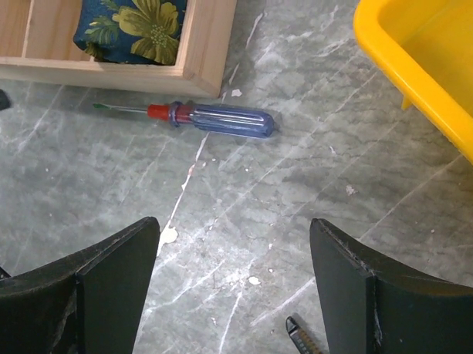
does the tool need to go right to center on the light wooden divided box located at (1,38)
Nope

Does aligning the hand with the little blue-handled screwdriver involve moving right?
Nope

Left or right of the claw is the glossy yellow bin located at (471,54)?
Right

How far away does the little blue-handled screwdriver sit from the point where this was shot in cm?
24.5 cm

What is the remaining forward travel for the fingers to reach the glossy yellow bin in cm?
10.9 cm

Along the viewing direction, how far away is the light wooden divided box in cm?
31.9 cm

